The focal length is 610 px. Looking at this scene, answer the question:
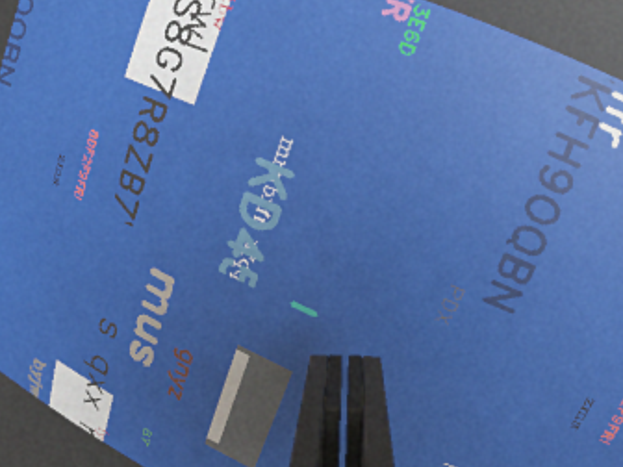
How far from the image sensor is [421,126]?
12.4 cm

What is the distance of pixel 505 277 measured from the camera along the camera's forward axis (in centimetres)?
12.4

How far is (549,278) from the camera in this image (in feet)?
0.399

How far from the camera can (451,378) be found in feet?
0.434

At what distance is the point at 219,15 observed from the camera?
13.3cm

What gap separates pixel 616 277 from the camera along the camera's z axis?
0.117 m

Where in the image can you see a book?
[366, 215]

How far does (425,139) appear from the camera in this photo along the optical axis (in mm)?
124

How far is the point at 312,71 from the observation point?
0.129 metres
